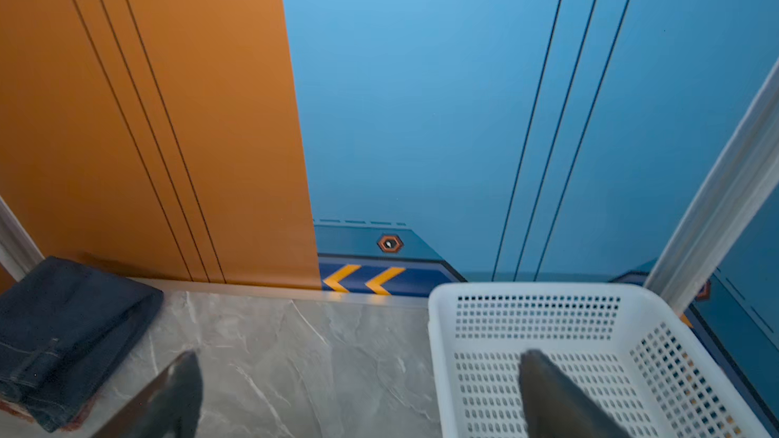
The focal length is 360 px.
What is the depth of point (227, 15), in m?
0.45
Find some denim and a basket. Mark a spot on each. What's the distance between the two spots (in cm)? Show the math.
Denim: pixel (39, 346), depth ≈ 51.7 cm
Basket: pixel (608, 330), depth ≈ 56.5 cm
Difference across the image ≈ 86.2 cm
Depth difference = 56.5 - 51.7 = 4.8 cm
Total distance = sqrt(difference across the image^2 + depth difference^2) = sqrt(86.2^2 + 4.8^2) = 86.3 cm
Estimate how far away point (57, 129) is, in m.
0.57
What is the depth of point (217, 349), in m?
0.60
